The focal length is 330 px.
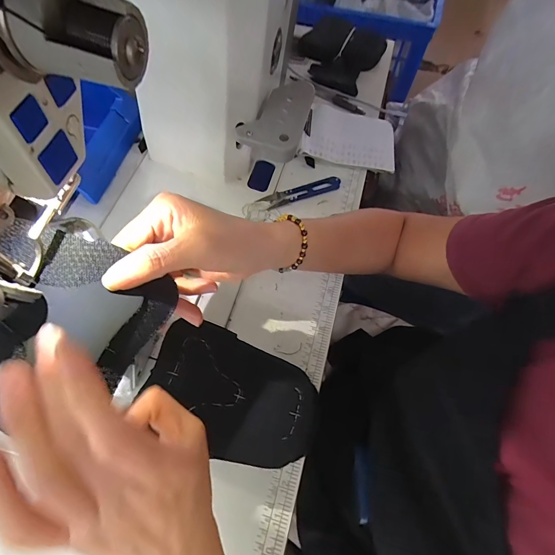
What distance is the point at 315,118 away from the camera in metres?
0.490

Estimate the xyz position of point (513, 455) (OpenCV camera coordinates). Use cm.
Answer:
(12.7, 9.6, 17.7)

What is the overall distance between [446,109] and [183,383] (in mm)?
552

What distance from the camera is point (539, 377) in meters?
0.182

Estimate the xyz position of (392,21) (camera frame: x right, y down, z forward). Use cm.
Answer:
(36.9, -82.2, 105.5)

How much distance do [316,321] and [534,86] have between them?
0.389 m

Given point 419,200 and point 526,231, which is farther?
point 419,200

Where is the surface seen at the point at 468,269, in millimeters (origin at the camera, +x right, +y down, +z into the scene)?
(160, -7, 276)

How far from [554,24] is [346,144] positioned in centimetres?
25.0

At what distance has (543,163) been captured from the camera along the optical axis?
0.421m

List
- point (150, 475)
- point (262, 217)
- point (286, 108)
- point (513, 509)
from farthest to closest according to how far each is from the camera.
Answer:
point (262, 217) → point (286, 108) → point (513, 509) → point (150, 475)

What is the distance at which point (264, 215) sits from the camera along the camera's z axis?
0.434m

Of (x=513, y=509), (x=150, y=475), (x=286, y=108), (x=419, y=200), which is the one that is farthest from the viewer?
(x=419, y=200)

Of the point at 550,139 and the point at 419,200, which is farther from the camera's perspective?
the point at 419,200

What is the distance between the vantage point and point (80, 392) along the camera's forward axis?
0.423 feet

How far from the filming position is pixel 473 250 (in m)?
0.273

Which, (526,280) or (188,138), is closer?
(526,280)

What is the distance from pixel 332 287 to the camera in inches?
15.57

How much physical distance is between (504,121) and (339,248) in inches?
12.41

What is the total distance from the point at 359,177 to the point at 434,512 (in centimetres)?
39.4

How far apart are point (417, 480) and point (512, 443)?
0.079 m

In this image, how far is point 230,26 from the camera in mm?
282

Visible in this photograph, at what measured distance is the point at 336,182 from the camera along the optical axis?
0.450 m
